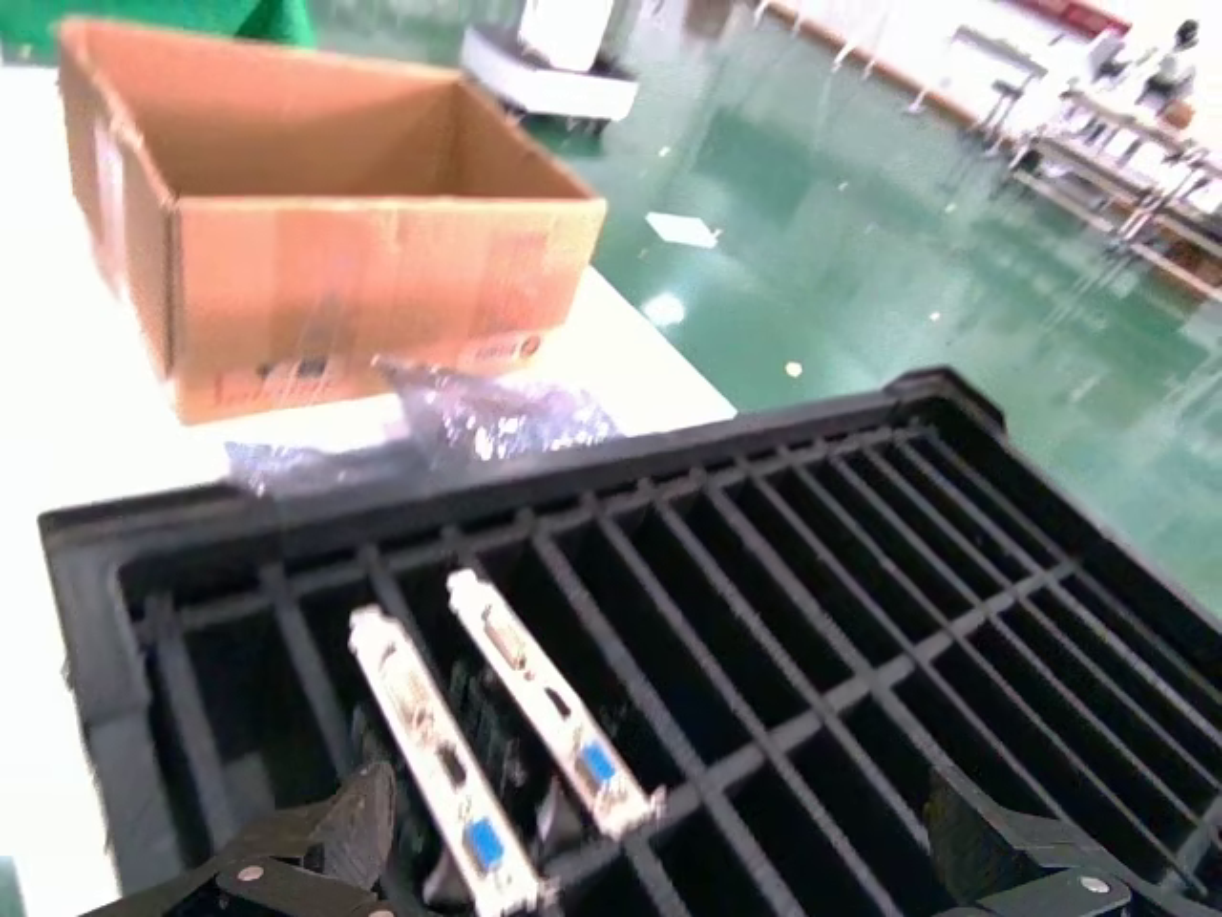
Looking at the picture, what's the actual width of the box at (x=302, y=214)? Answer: 36.1 centimetres
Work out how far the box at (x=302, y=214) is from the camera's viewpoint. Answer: 43.0 centimetres
